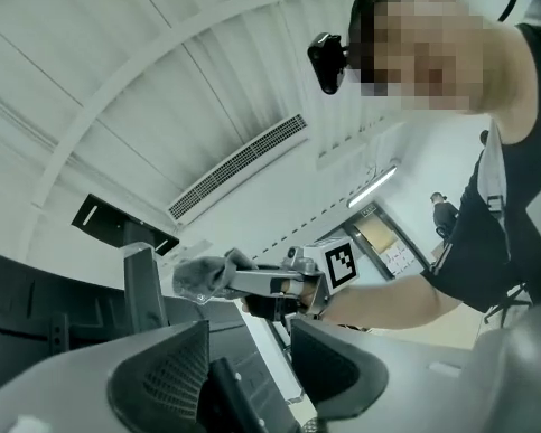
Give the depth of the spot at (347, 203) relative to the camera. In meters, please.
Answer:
2.762
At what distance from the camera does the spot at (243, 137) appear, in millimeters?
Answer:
1522
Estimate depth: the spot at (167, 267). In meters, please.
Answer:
2.192
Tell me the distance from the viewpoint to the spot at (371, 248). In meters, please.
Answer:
3.430
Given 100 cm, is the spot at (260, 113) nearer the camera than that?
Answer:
No.
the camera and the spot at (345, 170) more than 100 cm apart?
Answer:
Yes.
